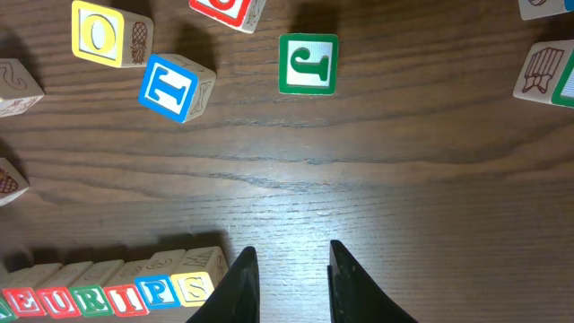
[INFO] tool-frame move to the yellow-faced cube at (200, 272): left: 6.0 cm; down: 8.8 cm; forward: 8.3 cm
